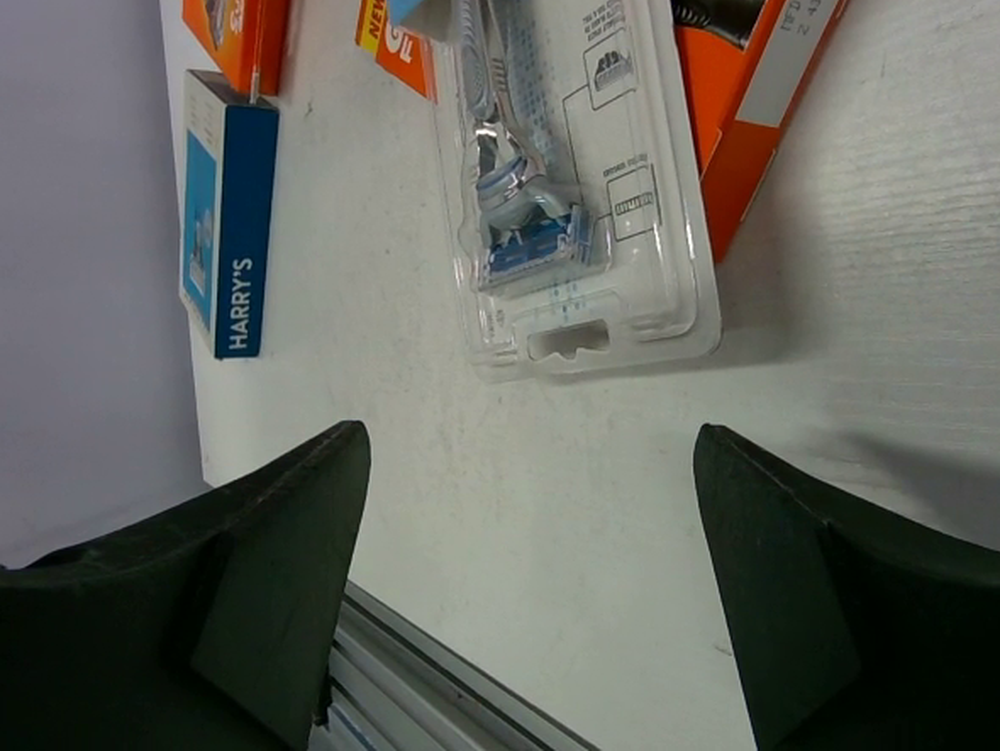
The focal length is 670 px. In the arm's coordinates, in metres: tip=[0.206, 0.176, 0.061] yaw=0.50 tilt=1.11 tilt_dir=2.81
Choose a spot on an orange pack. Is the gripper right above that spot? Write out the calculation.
Orange pack: pixel (756, 4)
Spot straight below the gripper: (699, 391)
Gap right in the image ≈ 0.030 m
Gap up in the image ≈ 0.090 m
Image right, in the arm's axes = (cos(yaw), sin(yaw)) = (cos(0.50), sin(0.50)) = (0.878, 0.479)
Image up, in the arm's axes = (-sin(yaw), cos(yaw)) = (-0.479, 0.878)
Move = gap right × image right + gap up × image up = 0.030 × (0.878, 0.479) + 0.090 × (-0.479, 0.878) = (-0.017, 0.093) m
Goal = tip + move = (0.206, 0.176) + (-0.017, 0.093) = (0.189, 0.269) m
Distance to move = √((-0.017)² + 0.093²) = 0.095 m
Lined up (within 0.02 m)? 0.095 ≥ 0.02, so no
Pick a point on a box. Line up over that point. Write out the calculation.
Box: pixel (233, 131)
Spot straight below the gripper: (699, 391)
Gap right in the image ≈ -0.354 m
Gap up in the image ≈ 0.111 m
Image right, in the arm's axes = (cos(yaw), sin(yaw)) = (cos(0.50), sin(0.50)) = (0.878, 0.479)
Image up, in the arm's axes = (-sin(yaw), cos(yaw)) = (-0.479, 0.878)
Move = gap right × image right + gap up × image up = -0.354 × (0.878, 0.479) + 0.111 × (-0.479, 0.878) = (-0.364, -0.072) m
Goal = tip + move = (0.206, 0.176) + (-0.364, -0.072) = (-0.158, 0.104) m
Distance to move = √((-0.364)² + (-0.072)²) = 0.371 m
Lined up before the move (within 0.02 m)? 0.371 ≥ 0.02, so no
